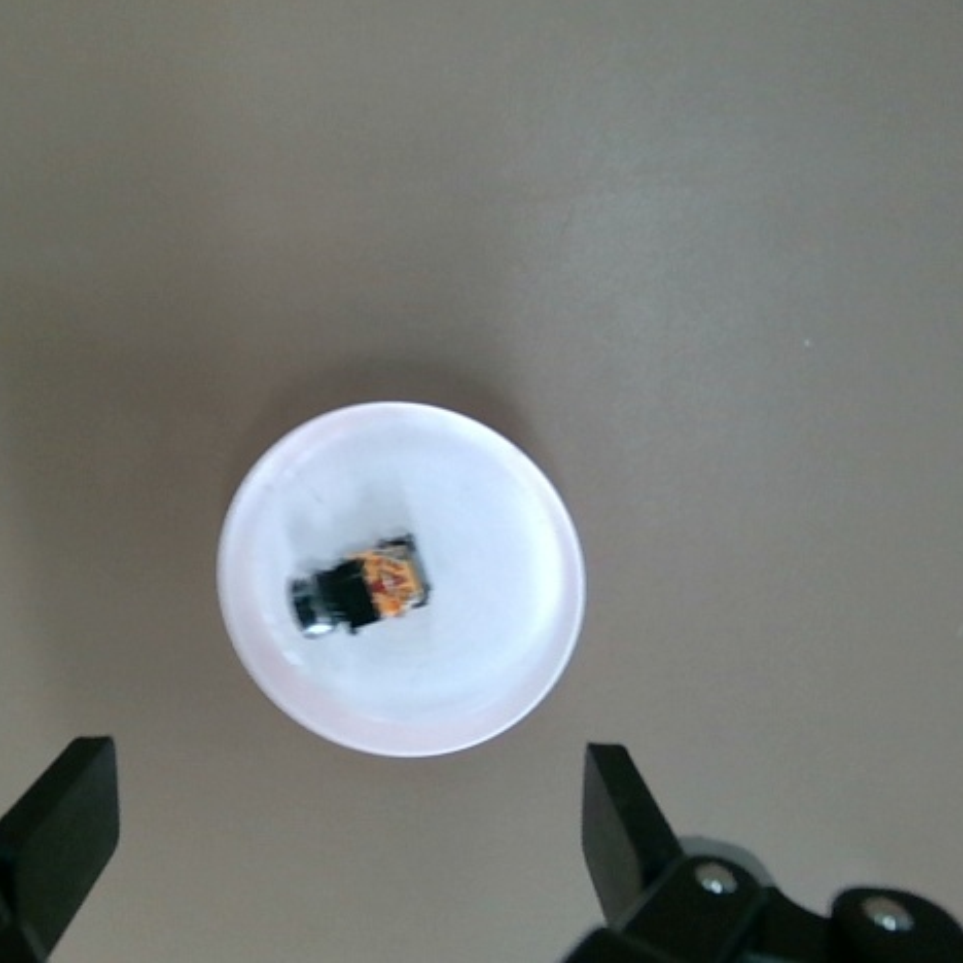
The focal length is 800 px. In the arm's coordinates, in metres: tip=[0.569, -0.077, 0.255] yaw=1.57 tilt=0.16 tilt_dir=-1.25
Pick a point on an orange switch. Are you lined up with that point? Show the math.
Orange switch: pixel (365, 589)
Spot straight below the gripper: (458, 510)
Gap right in the picture: about -0.044 m
Gap up in the picture: about -0.034 m
Picture right, in the arm's axes = (cos(yaw), sin(yaw)) = (cos(1.57), sin(1.57)) = (0.001, 1.000)
Picture up, in the arm's axes = (-sin(yaw), cos(yaw)) = (-1.000, 0.001)
Move = gap right * picture right + gap up * picture up = -0.044 * (0.001, 1.000) + (-0.034) * (-1.000, 0.001) = (0.034, -0.044) m
Target = tip + move = (0.569, -0.077) + (0.034, -0.044) = (0.603, -0.121) m
Length of the move = sqrt(0.034^2 + (-0.044)^2) = 0.056 m
Lined up (within 0.02 m)? 0.056 >= 0.02, so no
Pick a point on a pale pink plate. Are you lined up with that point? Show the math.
Pale pink plate: pixel (429, 490)
Spot straight below the gripper: (458, 510)
Gap right in the picture: about -0.015 m
Gap up in the picture: about 0.010 m
Picture right, in the arm's axes = (cos(yaw), sin(yaw)) = (cos(1.57), sin(1.57)) = (0.001, 1.000)
Picture up, in the arm's axes = (-sin(yaw), cos(yaw)) = (-1.000, 0.001)
Move = gap right * picture right + gap up * picture up = -0.015 * (0.001, 1.000) + 0.010 * (-1.000, 0.001) = (-0.010, -0.015) m
Target = tip + move = (0.569, -0.077) + (-0.010, -0.015) = (0.559, -0.092) m
Length of the move = sqrt((-0.010)^2 + (-0.015)^2) = 0.018 m
Lined up (within 0.02 m)? 0.018 < 0.02, so yes
